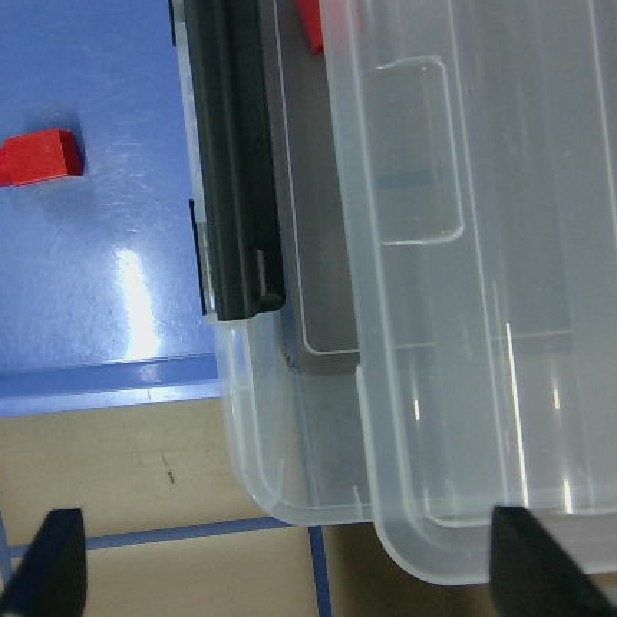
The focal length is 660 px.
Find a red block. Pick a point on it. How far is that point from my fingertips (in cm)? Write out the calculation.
Where the fingertips would meet: pixel (291, 513), depth ≈ 16.0 cm
Red block: pixel (40, 157), depth ≈ 43.4 cm
Forward = object depth − fingertip depth = 43.4 − 16.0 = 27.4 cm
Right of the fingertips ≈ -14.4 cm
Down from the fingertips ≈ -13.4 cm
Total distance = √(forward² + right² + down²) = √(27.4² + (-14.4)² + (-13.4)²) = 33.7 cm
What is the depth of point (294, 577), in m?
0.502
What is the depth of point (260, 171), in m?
0.291
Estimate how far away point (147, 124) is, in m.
0.457
